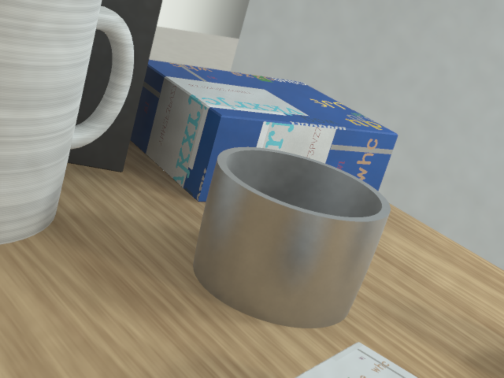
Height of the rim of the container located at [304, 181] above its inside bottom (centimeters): 4.3 centimetres
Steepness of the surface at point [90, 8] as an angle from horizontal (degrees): 90 deg
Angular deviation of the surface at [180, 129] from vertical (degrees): 0 deg
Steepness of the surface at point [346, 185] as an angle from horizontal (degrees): 90 deg
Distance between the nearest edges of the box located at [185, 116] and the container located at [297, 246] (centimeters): 4.2 centimetres
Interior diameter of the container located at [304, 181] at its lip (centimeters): 6.4 centimetres
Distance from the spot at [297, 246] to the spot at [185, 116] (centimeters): 13.9 centimetres
